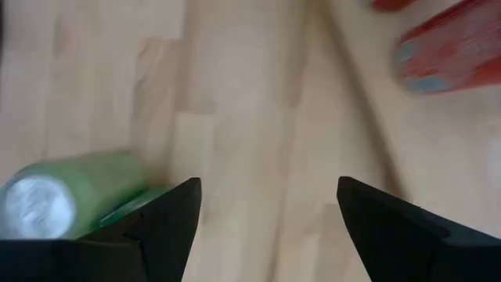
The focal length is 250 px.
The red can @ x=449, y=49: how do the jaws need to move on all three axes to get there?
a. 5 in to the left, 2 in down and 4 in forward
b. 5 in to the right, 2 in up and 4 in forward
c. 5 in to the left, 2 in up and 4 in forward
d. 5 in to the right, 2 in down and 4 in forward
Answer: b. 5 in to the right, 2 in up and 4 in forward
